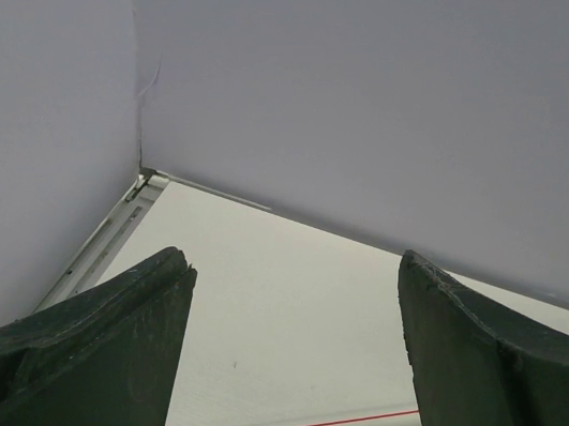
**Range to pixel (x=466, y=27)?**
47.1 cm

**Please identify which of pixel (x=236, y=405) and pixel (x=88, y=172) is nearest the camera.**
pixel (x=236, y=405)

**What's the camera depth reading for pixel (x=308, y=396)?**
52.0 cm

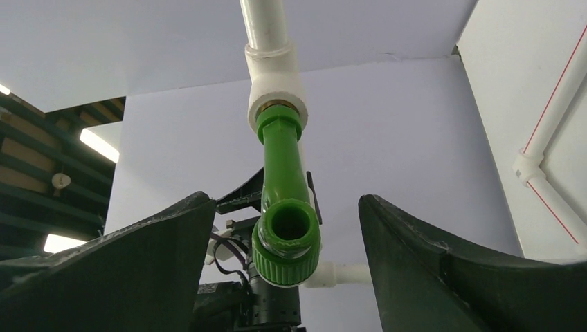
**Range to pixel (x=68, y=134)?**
218.6 cm

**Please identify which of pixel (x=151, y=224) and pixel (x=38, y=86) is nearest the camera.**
pixel (x=151, y=224)

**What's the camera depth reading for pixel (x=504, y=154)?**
57.8 cm

